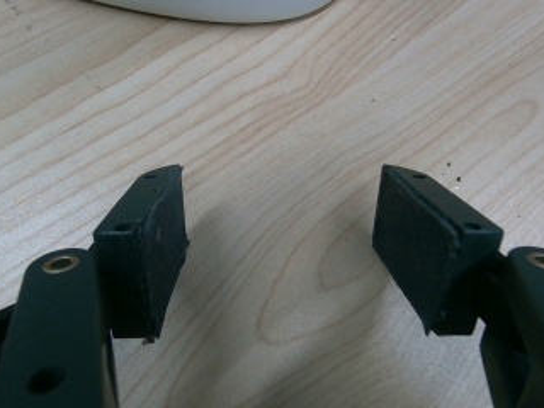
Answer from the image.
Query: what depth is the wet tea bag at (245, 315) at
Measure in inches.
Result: Can't see any wet tea bag.
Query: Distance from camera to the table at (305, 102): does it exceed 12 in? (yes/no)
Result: No.
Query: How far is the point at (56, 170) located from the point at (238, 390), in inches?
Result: 3.4 in.
